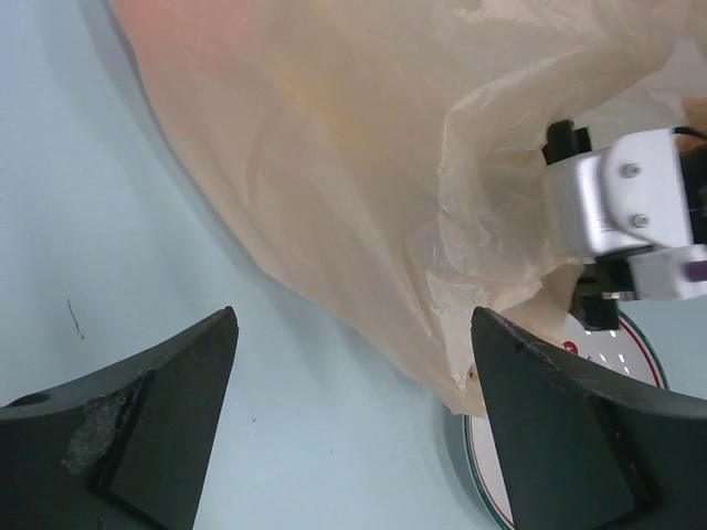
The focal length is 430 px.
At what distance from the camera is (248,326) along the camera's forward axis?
0.274 metres

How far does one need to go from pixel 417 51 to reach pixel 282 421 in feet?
0.726

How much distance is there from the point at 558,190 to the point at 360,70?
101 mm

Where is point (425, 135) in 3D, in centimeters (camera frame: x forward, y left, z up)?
(18.3, -3.1, 5.7)

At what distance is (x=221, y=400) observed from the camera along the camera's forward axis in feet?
0.441

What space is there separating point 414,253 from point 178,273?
15.4 centimetres

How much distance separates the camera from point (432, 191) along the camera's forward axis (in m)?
0.187

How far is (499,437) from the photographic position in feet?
0.400

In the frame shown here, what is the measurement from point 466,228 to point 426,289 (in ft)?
0.110

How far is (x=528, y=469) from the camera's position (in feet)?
0.331

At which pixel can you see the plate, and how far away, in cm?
[631,354], 35.9 cm

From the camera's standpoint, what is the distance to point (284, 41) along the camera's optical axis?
0.210 meters

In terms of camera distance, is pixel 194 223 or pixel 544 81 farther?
pixel 194 223

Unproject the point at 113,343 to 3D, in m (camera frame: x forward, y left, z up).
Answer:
(0.248, 0.141, -0.044)

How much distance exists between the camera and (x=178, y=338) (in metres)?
0.114

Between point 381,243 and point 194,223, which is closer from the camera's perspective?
point 381,243

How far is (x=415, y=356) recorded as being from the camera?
22.2 centimetres

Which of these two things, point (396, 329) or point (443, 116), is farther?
point (396, 329)
